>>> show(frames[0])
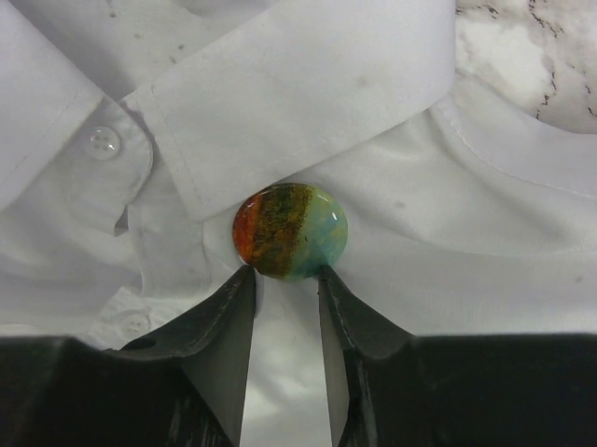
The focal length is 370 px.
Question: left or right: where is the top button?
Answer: left

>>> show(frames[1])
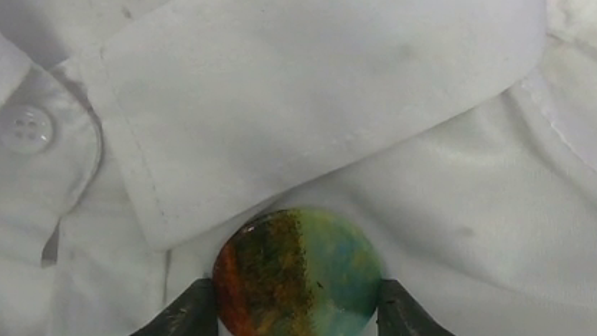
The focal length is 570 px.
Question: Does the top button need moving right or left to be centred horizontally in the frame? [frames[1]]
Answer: right

